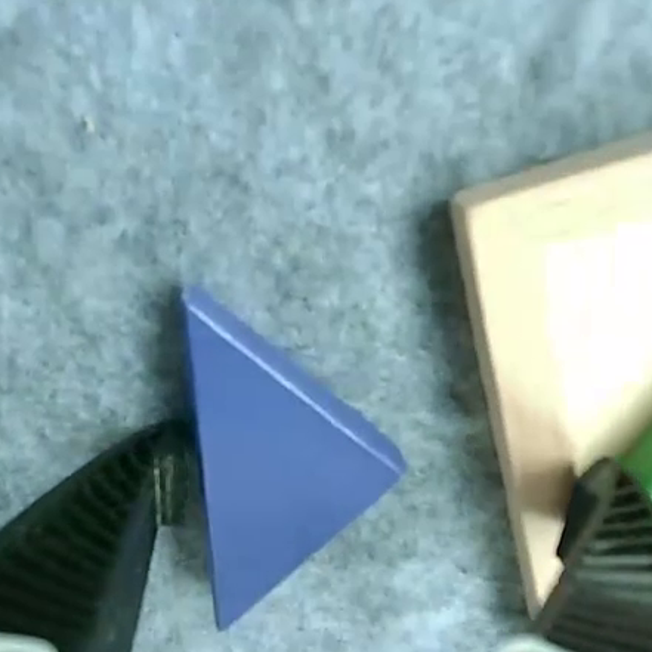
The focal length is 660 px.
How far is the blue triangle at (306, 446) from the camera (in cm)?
10.9
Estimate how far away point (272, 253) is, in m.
0.103
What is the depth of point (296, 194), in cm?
9.9
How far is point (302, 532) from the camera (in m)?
0.112
